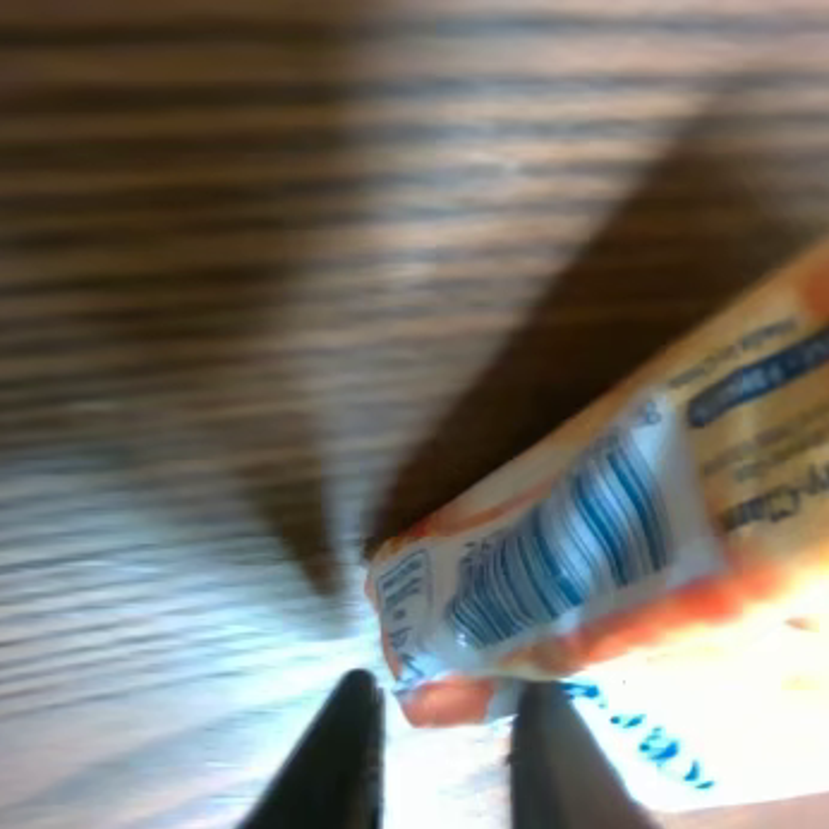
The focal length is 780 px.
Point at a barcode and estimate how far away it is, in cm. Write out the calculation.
Position in the image: (588, 540)
Edges: (470, 641), (655, 484)
Size in the image = √((655 - 470)² + (641 - 484)²) = 243 px
Real size ≈ 2.6 cm
Distance = focal length × real size / size in the image = 780 × 2.6 / 243 = 8.3 cm
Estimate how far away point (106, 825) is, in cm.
11.5
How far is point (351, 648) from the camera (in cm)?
10.5
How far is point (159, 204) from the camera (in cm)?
6.3
